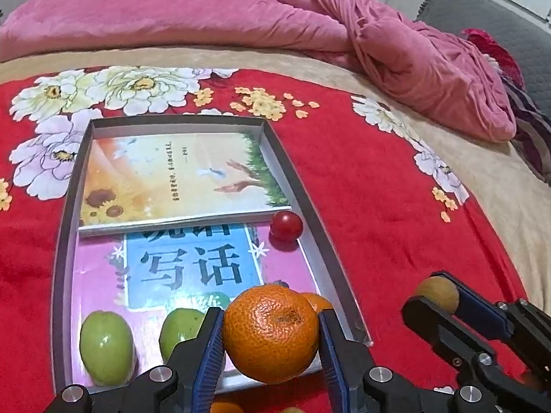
To centre the tray @ x=61, y=256 in the photo, should the tray @ x=61, y=256 be slid right or left, as seen from the camera? Format: JSON

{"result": "right"}

Suppose the picture is rotated 270 degrees clockwise. Is the tray @ x=61, y=256 then in the top or bottom half? Format: JSON

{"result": "bottom"}

